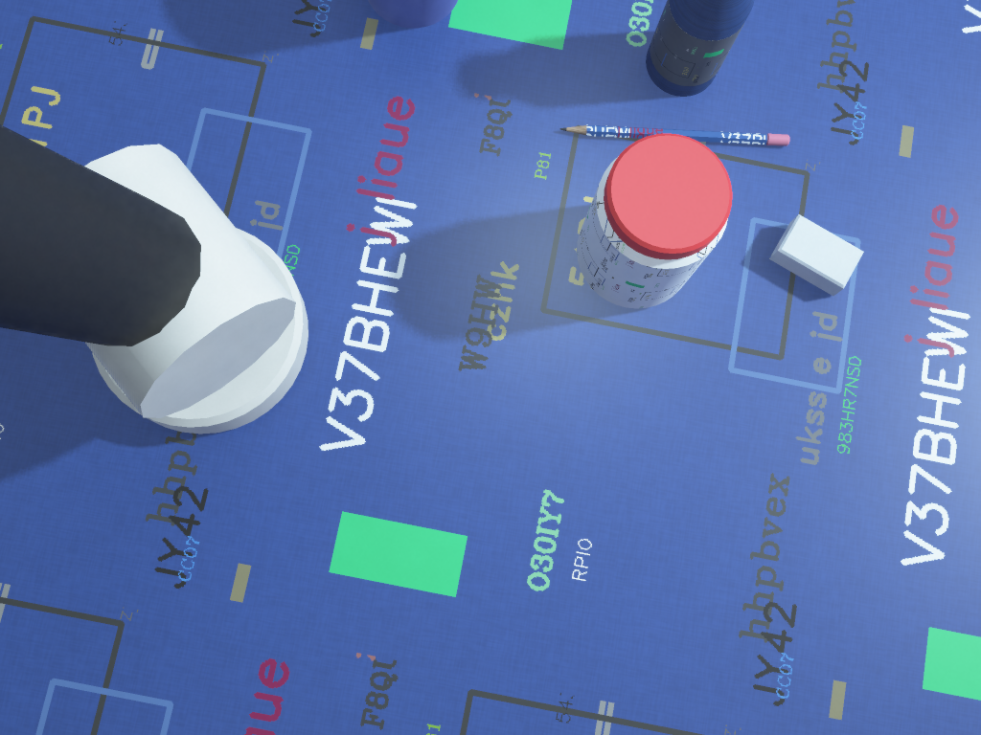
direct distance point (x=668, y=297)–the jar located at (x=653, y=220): 10 cm.
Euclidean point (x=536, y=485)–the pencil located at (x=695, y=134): 24 cm.
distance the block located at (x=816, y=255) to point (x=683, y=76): 14 cm.
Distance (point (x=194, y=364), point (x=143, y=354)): 3 cm.
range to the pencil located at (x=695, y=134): 69 cm.
